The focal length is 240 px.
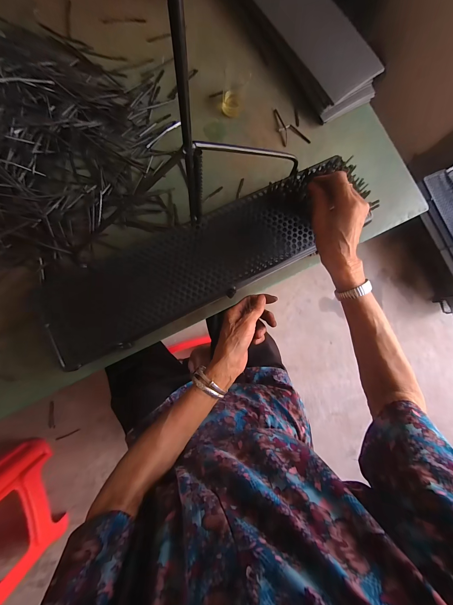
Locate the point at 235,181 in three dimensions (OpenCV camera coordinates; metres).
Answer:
(0.021, -0.272, 0.531)

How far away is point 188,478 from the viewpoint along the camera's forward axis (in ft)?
0.94

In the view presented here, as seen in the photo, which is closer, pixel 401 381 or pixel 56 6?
pixel 401 381

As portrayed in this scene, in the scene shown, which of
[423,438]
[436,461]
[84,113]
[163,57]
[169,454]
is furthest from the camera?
[163,57]

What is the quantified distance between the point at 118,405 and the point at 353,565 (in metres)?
0.47

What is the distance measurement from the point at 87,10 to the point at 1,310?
680 millimetres

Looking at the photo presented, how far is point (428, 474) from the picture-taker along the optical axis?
22.2 cm

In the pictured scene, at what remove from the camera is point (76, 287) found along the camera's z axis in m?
0.46

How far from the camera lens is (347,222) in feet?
1.02

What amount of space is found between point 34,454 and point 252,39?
1493 mm

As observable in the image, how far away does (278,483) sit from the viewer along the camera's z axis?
0.26 m

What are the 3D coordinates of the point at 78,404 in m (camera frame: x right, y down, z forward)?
(-0.649, 0.450, 1.039)

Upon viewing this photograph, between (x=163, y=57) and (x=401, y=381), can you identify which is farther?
(x=163, y=57)

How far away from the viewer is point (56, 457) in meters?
0.96

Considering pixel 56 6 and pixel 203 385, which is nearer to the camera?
pixel 203 385

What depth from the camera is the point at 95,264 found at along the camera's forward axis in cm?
47.6

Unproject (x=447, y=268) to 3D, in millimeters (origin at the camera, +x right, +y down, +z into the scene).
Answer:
(998, -153, 1069)

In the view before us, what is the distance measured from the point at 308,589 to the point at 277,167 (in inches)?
24.49

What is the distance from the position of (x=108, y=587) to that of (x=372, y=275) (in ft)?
4.52

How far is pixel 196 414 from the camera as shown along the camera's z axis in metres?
0.34

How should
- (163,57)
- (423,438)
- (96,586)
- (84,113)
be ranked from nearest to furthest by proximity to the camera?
(96,586)
(423,438)
(84,113)
(163,57)

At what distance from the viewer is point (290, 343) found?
1.17m

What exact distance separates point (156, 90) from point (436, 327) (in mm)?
1596
